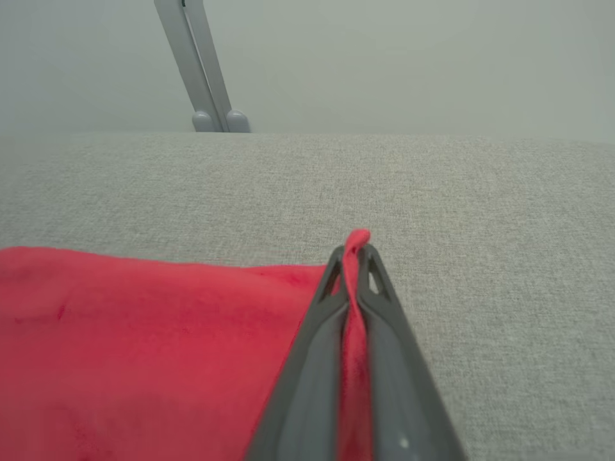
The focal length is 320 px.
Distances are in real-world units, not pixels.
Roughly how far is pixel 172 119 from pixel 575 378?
0.716 metres

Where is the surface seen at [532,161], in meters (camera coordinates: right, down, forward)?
(0.191, -0.059, 0.247)

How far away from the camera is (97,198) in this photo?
242 millimetres

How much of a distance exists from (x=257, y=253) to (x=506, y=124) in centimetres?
59.3

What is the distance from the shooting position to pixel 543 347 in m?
0.136

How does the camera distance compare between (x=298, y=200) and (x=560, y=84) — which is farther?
(x=560, y=84)

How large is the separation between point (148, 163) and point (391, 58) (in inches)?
16.90

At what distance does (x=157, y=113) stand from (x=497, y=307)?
687 millimetres

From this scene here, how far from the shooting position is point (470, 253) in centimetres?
17.7

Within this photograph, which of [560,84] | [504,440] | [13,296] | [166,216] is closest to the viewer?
[504,440]

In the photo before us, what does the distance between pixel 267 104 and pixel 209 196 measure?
430 millimetres

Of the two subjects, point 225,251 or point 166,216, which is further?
point 166,216

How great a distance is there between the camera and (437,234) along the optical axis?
189mm

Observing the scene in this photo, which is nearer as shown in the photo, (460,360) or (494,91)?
(460,360)

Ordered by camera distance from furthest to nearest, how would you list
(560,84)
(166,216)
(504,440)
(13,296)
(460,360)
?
1. (560,84)
2. (166,216)
3. (13,296)
4. (460,360)
5. (504,440)

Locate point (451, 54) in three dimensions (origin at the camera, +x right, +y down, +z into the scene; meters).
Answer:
(0.237, -0.292, 0.492)

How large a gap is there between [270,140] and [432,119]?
41.0 centimetres

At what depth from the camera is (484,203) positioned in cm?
20.7

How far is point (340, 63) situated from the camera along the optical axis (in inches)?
20.86

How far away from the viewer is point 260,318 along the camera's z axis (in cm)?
13.4

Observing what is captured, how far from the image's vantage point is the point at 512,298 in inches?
6.09

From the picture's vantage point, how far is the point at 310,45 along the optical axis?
0.518 m

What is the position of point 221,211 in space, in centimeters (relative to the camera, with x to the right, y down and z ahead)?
(-5.7, -1.3, 21.9)
